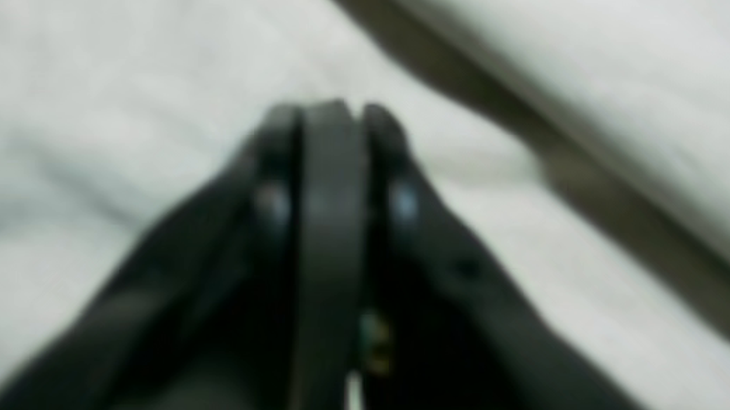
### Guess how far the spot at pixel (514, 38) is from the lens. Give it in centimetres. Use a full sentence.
From the lens, the spot at pixel (514, 38) is about 13.2 cm away.

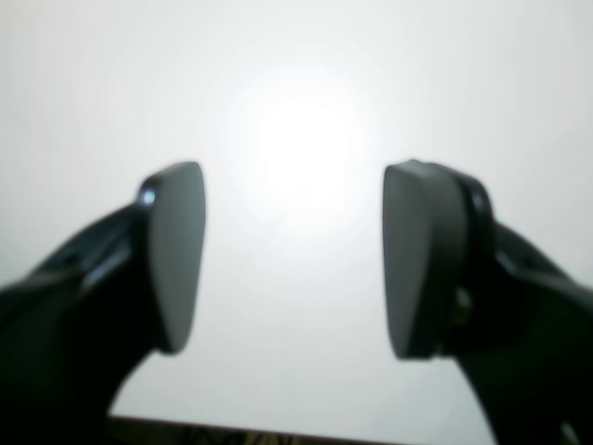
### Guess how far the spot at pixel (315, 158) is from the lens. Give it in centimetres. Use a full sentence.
From the lens, the spot at pixel (315, 158) is about 24.9 cm away.

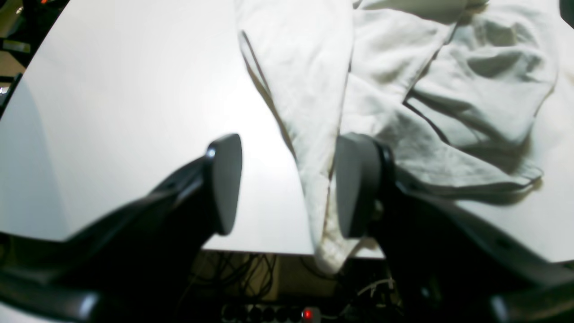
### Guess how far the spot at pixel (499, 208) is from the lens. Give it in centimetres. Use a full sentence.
From the lens, the spot at pixel (499, 208) is about 18.5 cm away.

